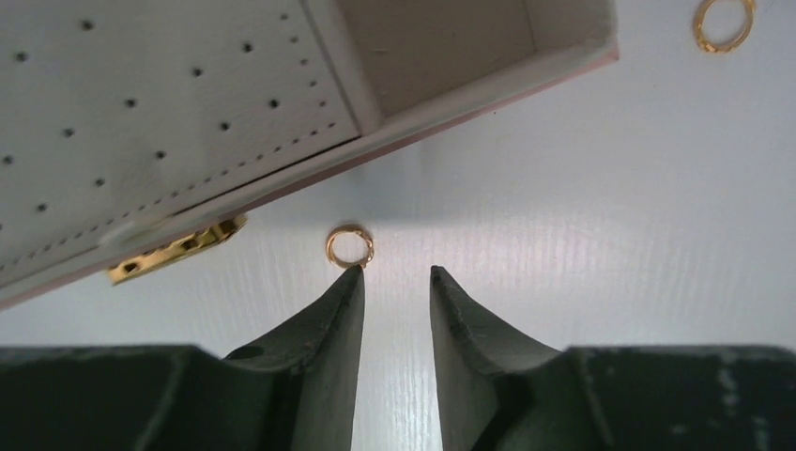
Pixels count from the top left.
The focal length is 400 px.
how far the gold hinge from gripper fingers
0.074 metres
